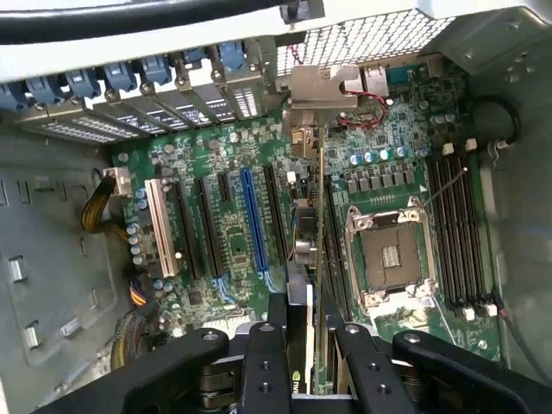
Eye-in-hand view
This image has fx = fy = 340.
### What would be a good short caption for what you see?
A black robotic gripper handles an expansion card inside an open computer case.

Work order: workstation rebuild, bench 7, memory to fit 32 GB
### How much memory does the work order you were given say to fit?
32 GB

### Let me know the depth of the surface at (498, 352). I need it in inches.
12.4

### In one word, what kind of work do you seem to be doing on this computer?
Servicing

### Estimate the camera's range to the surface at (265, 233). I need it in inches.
12.1

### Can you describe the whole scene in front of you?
I'm looking into an open metal computer case with a green motherboard full of expansion slots, memory slots and a square processor socket. My black gripper reaches in from the bottom and is at a circuit board standing on edge with a metal bracket at its far end. Bundled cables run along the left side, and blue clips line the top of the case.

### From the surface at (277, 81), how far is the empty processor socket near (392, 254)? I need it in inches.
7.1

